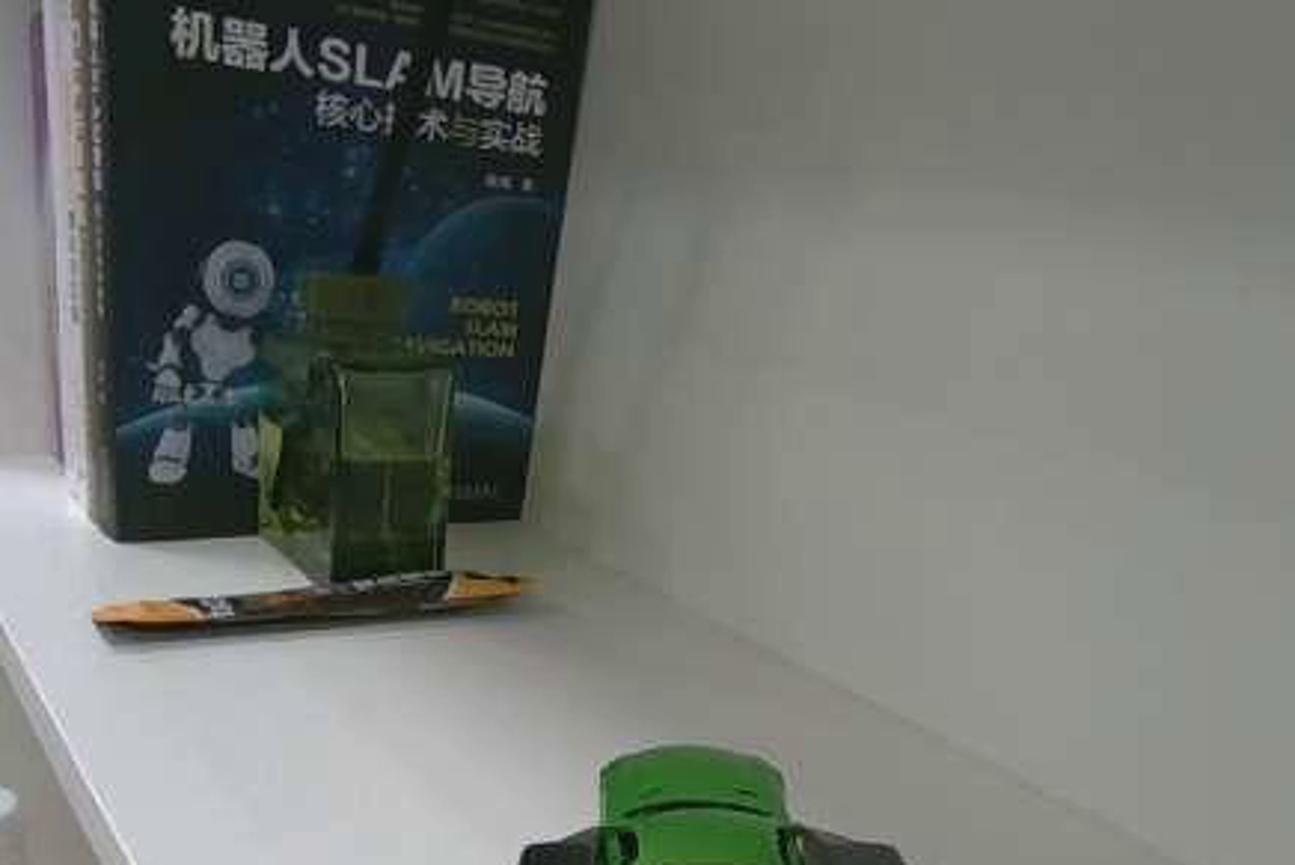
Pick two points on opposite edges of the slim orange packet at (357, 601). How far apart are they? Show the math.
Physical size ≈ 14.6 cm
Opposite edges: (96, 624), (517, 587)
Apparent size = √((517 − 96)² + (624 − 587)²) = 423 px
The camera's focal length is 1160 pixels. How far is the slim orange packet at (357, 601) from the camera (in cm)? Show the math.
Distance from the camera = focal length × physical size / apparent size = 1160 × 14.6 / 423 = 40.0 cm
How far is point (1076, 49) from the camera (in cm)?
31.3
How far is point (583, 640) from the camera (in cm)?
42.7
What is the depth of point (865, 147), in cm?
37.6
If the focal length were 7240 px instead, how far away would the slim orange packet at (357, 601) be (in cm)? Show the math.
Distance from the camera = focal length × physical size / apparent size = 7240 × 14.6 / 423 = 249.9 cm
